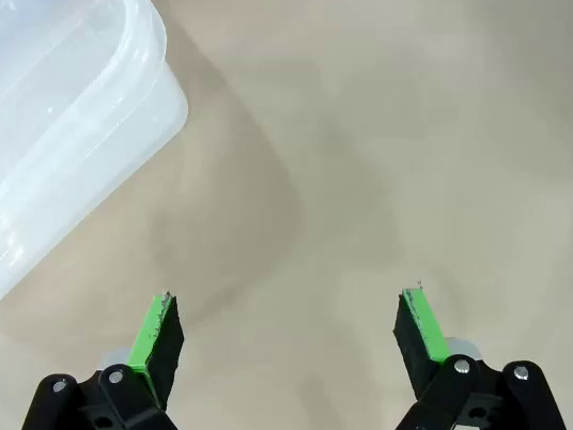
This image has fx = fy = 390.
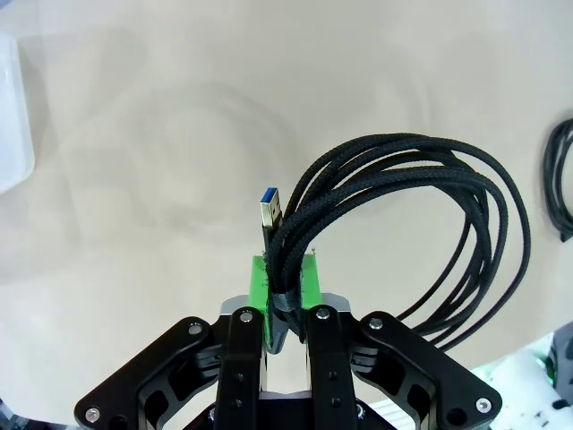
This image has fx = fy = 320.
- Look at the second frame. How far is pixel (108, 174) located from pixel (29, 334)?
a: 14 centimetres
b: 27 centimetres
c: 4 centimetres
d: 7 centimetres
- b
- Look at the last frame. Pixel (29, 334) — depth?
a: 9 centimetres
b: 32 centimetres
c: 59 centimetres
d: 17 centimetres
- b
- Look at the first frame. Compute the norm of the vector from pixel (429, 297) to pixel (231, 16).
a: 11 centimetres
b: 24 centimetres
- b
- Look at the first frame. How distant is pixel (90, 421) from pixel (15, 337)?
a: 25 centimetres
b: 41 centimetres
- a
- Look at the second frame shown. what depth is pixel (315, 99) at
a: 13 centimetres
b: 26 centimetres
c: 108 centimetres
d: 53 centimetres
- b
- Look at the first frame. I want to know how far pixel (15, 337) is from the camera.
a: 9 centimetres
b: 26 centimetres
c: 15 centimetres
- b
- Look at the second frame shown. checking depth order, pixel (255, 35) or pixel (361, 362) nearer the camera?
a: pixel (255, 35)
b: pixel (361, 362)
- b
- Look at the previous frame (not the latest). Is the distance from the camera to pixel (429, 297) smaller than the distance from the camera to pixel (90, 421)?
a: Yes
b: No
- b
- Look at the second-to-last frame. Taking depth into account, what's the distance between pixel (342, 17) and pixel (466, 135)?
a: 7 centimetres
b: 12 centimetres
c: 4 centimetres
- b
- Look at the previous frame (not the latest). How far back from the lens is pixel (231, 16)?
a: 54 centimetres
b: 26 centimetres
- b
